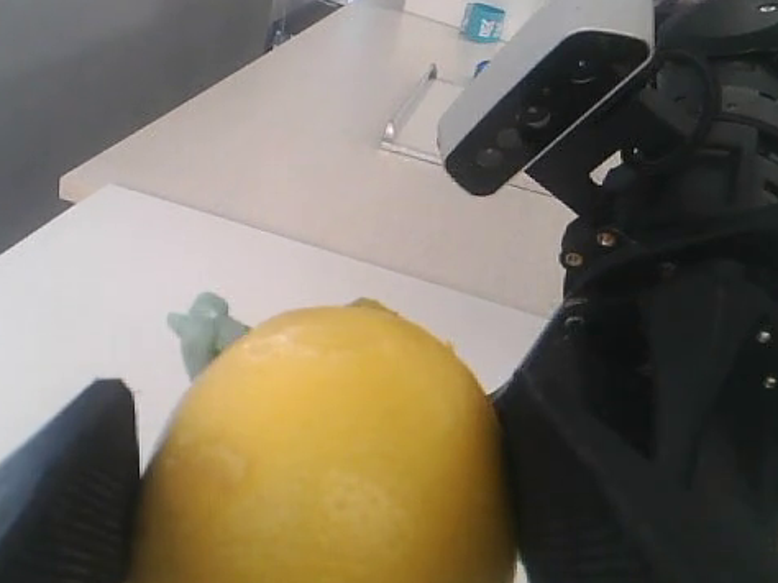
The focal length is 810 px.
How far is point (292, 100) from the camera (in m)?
1.143
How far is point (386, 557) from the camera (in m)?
0.095
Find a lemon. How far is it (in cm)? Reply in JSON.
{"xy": [330, 493], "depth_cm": 9.7}
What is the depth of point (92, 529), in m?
0.096
